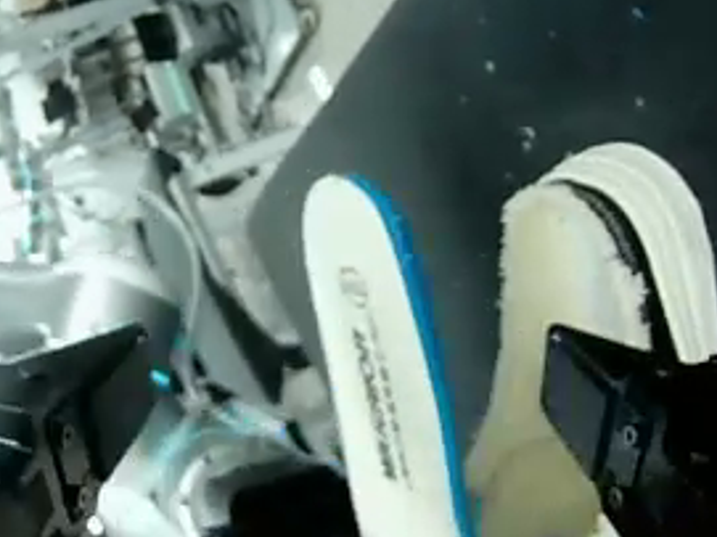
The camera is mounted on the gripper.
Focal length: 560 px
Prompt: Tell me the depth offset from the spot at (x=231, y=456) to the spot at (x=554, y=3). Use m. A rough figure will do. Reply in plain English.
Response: Looks like -0.14 m.

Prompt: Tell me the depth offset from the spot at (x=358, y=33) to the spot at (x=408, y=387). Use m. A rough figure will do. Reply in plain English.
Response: Looks like -1.40 m.

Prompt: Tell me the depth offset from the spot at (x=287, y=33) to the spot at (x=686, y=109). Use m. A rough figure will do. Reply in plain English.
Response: Looks like -1.59 m.

